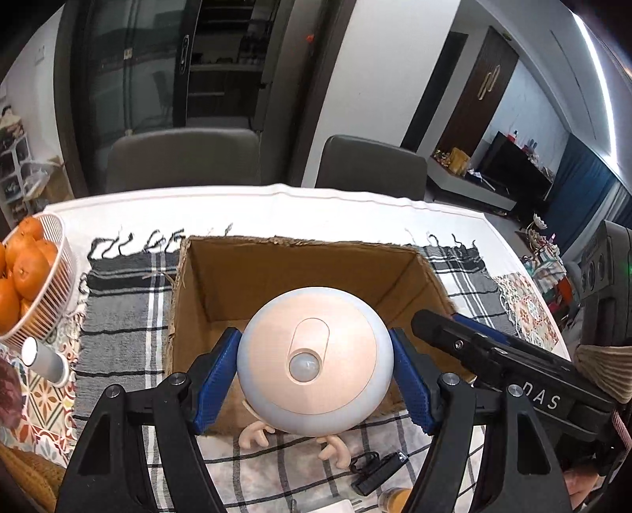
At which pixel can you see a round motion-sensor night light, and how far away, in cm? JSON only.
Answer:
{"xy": [315, 361], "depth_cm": 8.6}

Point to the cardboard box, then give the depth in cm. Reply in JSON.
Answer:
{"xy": [221, 284], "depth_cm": 22.6}

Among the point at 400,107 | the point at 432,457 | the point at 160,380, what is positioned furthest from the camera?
the point at 400,107

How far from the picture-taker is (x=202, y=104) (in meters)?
2.267

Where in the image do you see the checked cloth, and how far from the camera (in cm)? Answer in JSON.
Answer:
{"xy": [119, 300], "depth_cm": 26.3}

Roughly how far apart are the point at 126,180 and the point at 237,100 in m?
2.787

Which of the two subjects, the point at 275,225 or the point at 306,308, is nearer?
the point at 306,308

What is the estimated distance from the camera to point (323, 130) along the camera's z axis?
1.202m

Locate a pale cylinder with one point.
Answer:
[44,361]

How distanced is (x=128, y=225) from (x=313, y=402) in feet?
1.492

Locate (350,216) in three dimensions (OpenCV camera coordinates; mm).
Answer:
(81, -113, 513)

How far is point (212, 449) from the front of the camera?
192mm

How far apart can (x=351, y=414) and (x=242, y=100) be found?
3279mm

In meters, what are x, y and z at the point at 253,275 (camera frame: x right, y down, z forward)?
(-0.056, 0.007, 0.223)

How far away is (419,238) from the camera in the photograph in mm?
528

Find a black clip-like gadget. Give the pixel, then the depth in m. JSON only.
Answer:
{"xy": [377, 472], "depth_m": 0.191}

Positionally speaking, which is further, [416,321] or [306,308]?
[416,321]

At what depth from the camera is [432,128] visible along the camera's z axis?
226.5 centimetres

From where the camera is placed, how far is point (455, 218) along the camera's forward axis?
663mm

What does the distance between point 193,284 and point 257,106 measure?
1436mm

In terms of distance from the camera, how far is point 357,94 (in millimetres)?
1056

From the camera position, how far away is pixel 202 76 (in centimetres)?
197.9
